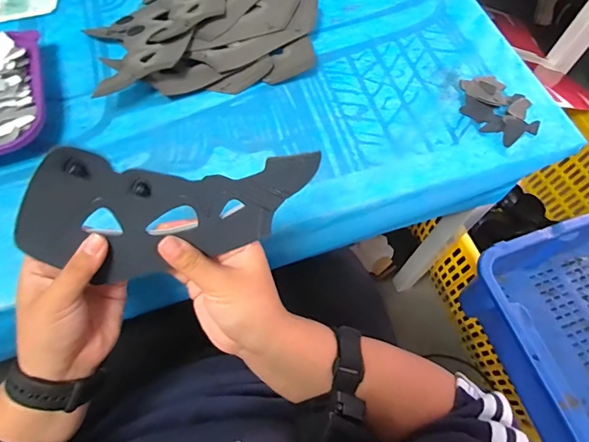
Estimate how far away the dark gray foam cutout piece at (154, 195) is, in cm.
28.2
